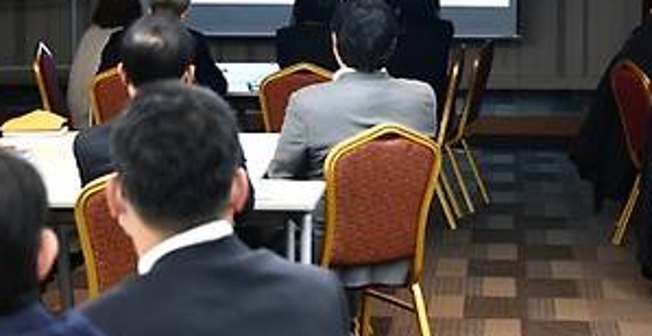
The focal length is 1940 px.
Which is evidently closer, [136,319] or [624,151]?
[136,319]

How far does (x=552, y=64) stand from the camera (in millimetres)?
15262

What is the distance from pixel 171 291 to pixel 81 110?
6.65 metres

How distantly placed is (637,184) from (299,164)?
11.6 feet

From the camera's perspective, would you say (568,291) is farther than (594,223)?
No

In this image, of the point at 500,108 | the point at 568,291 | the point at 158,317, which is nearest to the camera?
the point at 158,317

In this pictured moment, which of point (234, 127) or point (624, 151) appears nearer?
point (234, 127)

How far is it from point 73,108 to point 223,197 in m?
6.56

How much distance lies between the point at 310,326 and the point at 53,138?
4162 millimetres

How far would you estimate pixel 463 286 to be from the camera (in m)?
8.19

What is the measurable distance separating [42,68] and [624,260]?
9.17 ft

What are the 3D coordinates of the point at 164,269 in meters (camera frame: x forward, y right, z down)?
(2.61, -0.22, 0.14)

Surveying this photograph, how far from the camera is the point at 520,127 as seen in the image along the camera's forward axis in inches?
547

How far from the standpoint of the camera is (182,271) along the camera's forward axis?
2.61 meters

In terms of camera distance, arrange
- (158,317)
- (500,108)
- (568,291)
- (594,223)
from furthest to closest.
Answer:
1. (500,108)
2. (594,223)
3. (568,291)
4. (158,317)

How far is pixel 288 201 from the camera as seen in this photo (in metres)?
5.20

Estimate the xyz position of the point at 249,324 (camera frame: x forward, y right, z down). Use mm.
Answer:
(2571, -101, 206)

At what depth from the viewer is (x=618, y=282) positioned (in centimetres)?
831

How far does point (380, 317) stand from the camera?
294 inches

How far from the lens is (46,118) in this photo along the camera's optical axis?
6944mm

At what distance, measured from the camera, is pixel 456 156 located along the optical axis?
42.4 feet

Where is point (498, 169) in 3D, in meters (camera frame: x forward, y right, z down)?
(12.29, 1.09, 0.01)

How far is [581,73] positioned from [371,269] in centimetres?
957
